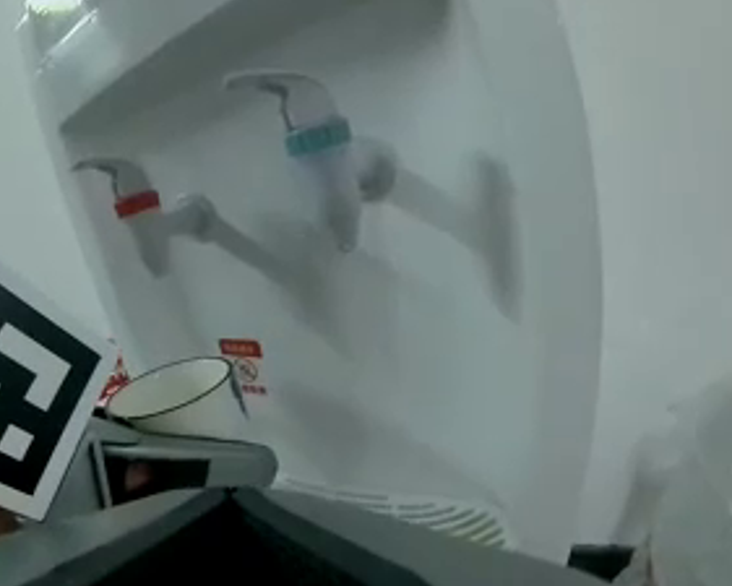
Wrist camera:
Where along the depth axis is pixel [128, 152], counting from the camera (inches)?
7.4 inches
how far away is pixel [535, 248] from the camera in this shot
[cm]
15.9 centimetres
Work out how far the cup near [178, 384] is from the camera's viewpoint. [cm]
21.0 centimetres
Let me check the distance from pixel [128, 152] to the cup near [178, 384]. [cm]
14.1 centimetres
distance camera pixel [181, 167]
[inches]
7.4 inches
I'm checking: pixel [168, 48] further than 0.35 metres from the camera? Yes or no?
no
